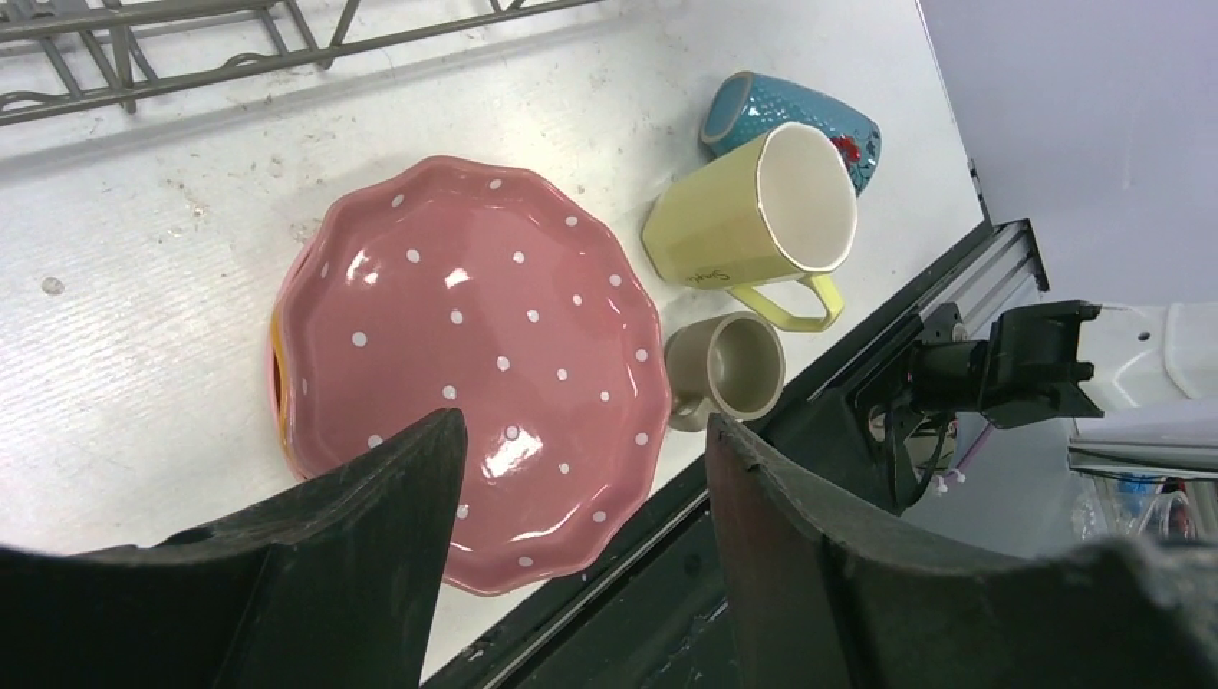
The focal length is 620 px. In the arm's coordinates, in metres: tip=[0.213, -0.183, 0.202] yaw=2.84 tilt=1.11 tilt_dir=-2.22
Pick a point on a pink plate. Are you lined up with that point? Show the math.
Pink plate: at (467, 302)
Going straight down, the gripper lands at: (376, 422)
Offset right in the image ≈ 0.026 m
Offset up in the image ≈ 0.056 m
Image right, in the arm's axes = (cos(yaw), sin(yaw)) = (cos(2.84), sin(2.84)) = (-0.955, 0.297)
Image up, in the arm's axes = (-sin(yaw), cos(yaw)) = (-0.297, -0.955)
Move = offset right · image right + offset up · image up = 0.026 · (-0.955, 0.297) + 0.056 · (-0.297, -0.955) = (-0.041, -0.046) m
Goal = tip + move = (0.213, -0.183) + (-0.041, -0.046) = (0.172, -0.229) m
Length of the move = √((-0.041)² + (-0.046)²) = 0.062 m
Lined up (within 0.02 m)? 0.062 ≥ 0.02, so no
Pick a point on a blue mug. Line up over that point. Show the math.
Blue mug: at (759, 101)
Going straight down, the gripper lands at: (376, 422)
Offset right in the image ≈ 0.210 m
Offset up in the image ≈ 0.206 m
Image right, in the arm's axes = (cos(yaw), sin(yaw)) = (cos(2.84), sin(2.84)) = (-0.955, 0.297)
Image up, in the arm's axes = (-sin(yaw), cos(yaw)) = (-0.297, -0.955)
Move = offset right · image right + offset up · image up = 0.210 · (-0.955, 0.297) + 0.206 · (-0.297, -0.955) = (-0.262, -0.134) m
Goal = tip + move = (0.213, -0.183) + (-0.262, -0.134) = (-0.049, -0.317) m
Length of the move = √((-0.262)² + (-0.134)²) = 0.294 m
Lined up before the move (within 0.02 m)? 0.294 ≥ 0.02, so no
